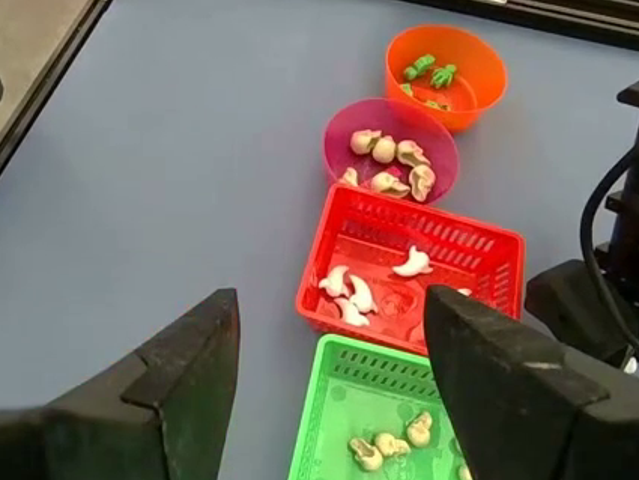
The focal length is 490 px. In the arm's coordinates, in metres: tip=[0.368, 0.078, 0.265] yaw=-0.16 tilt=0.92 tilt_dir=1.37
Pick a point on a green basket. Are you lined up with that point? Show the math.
Green basket: at (370, 391)
Where the gripper would land, going straight down: (279, 467)
Offset right in the picture ≈ 0.066 m
Offset up in the picture ≈ 0.050 m
Picture right, in the arm's axes = (cos(yaw), sin(yaw)) = (cos(-0.16), sin(-0.16)) = (0.987, -0.159)
Picture up, in the arm's axes = (-sin(yaw), cos(yaw)) = (0.159, 0.987)
Move = offset right × picture right + offset up × picture up = 0.066 × (0.987, -0.159) + 0.050 × (0.159, 0.987) = (0.073, 0.039) m
New position = tip + move = (0.368, 0.078) + (0.073, 0.039) = (0.441, 0.117) m
Distance to move = √(0.073² + 0.039²) = 0.083 m
Lined up (within 0.02 m)? 0.083 ≥ 0.02, so no
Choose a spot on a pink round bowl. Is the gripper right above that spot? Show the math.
Pink round bowl: at (384, 115)
Where the gripper would land, going straight down: (279, 467)
Offset right in the picture ≈ 0.091 m
Offset up in the picture ≈ 0.291 m
Picture right, in the arm's axes = (cos(yaw), sin(yaw)) = (cos(-0.16), sin(-0.16)) = (0.987, -0.159)
Picture up, in the arm's axes = (-sin(yaw), cos(yaw)) = (0.159, 0.987)
Move = offset right × picture right + offset up × picture up = 0.091 × (0.987, -0.159) + 0.291 × (0.159, 0.987) = (0.136, 0.273) m
New position = tip + move = (0.368, 0.078) + (0.136, 0.273) = (0.504, 0.351) m
Distance to move = √(0.136² + 0.273²) = 0.305 m
Lined up (within 0.02 m)? 0.305 ≥ 0.02, so no
